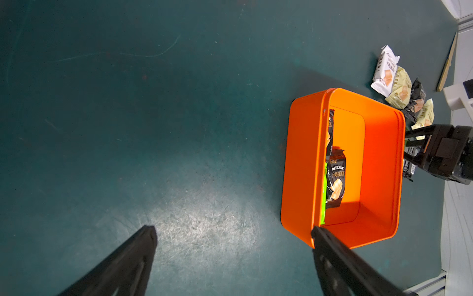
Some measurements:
Query: Which side of the white cookie packet at [386, 67] is its far side from the gripper, left or right, as the camera sees it?
A. right
B. left
Result: A
Query: If this photo were placed immediately to the left of another photo, would the white cookie packet at [386, 67] be closer to the join than to this photo's outer edge?
A. yes
B. no
Result: A
Query: The orange storage box at [368, 123] lands on which side, left or right, if the image is flipped side-to-side?
A. right
B. left
Result: B
